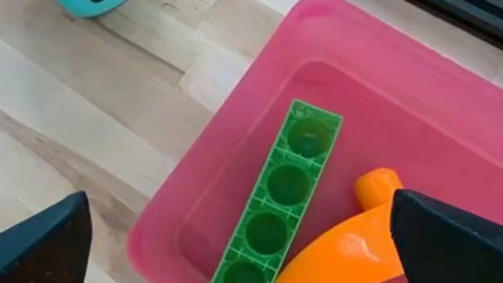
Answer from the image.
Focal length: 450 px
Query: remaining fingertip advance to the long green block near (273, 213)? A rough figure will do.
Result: 13 centimeters
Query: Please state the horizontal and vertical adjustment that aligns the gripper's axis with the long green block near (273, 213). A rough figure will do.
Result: right 3 centimeters and down 7 centimeters
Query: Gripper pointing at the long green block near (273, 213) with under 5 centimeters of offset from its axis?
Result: nope
